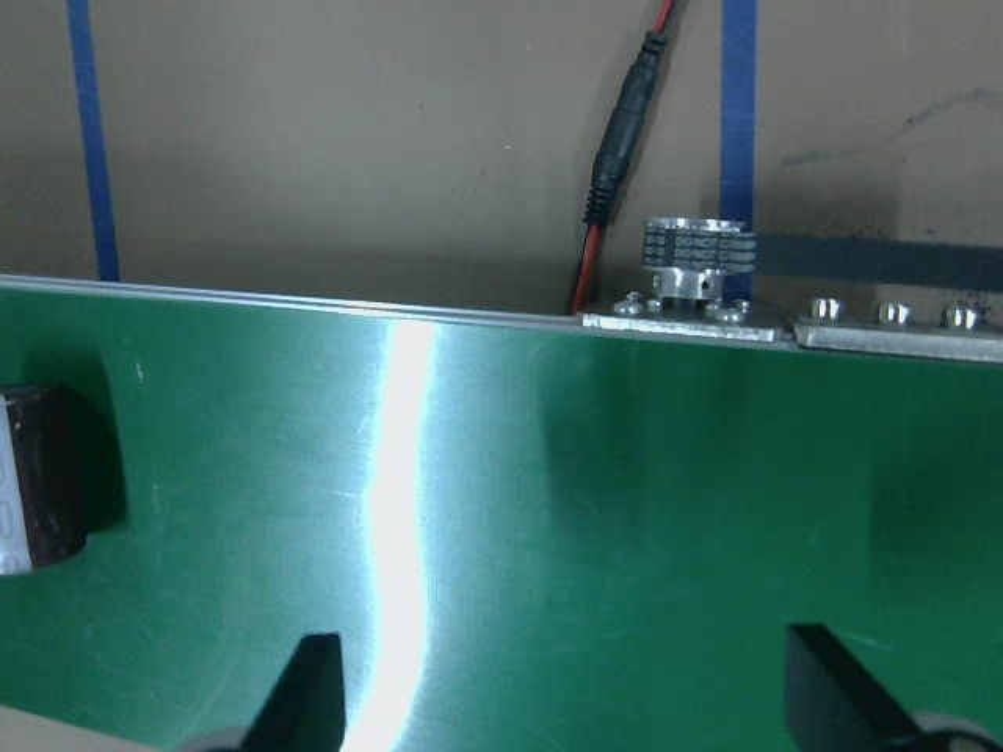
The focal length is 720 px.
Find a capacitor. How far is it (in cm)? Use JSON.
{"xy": [43, 516], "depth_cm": 21.5}
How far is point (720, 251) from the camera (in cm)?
18.8
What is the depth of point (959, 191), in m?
0.214
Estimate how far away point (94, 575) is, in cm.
23.5
